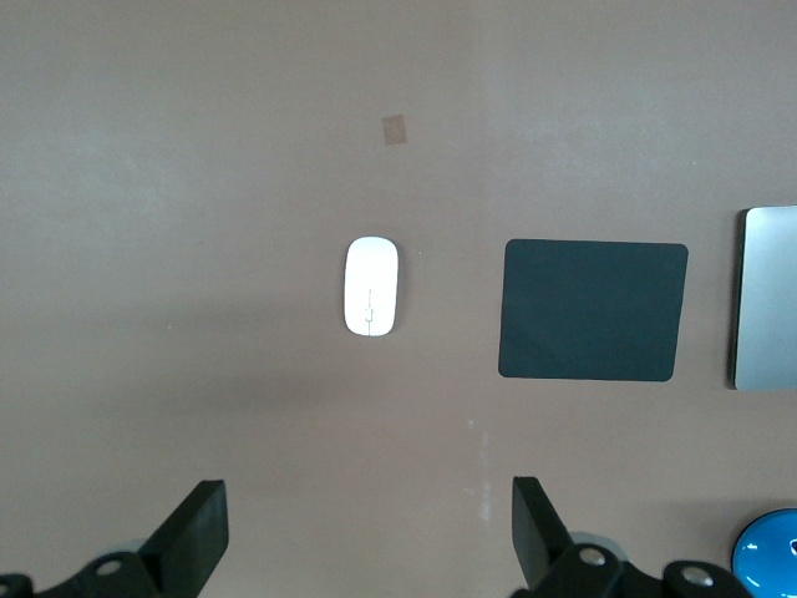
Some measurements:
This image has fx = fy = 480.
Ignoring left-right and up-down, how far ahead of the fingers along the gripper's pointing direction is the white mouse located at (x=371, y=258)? Around 38.0 centimetres.
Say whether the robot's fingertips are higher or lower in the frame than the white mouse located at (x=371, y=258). Lower.
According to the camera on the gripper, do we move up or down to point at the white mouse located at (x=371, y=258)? Up.
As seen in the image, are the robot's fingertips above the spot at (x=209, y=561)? Yes.
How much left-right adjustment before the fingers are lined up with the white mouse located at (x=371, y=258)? 2.4 centimetres left.
